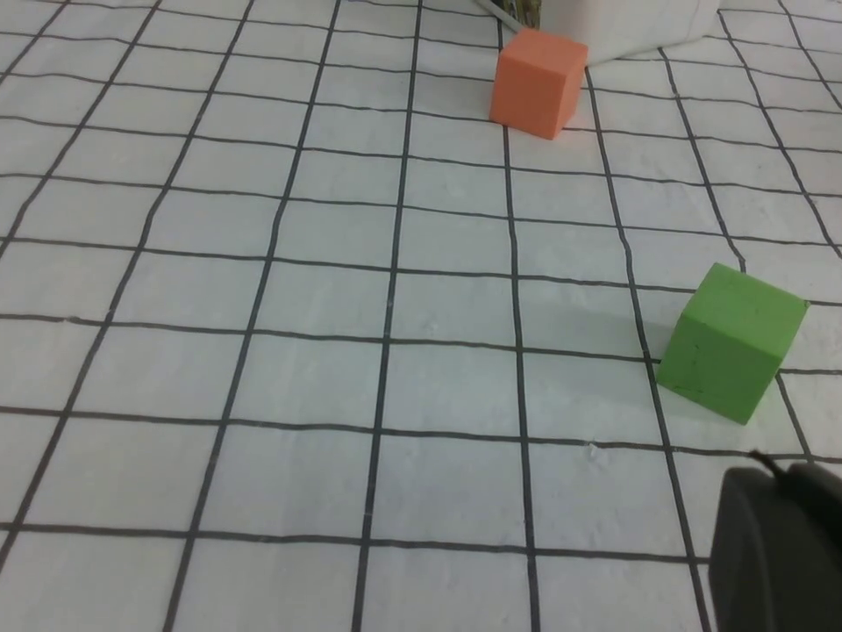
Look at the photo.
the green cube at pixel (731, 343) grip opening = 1.4 in
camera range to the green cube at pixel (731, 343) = 10.3 in
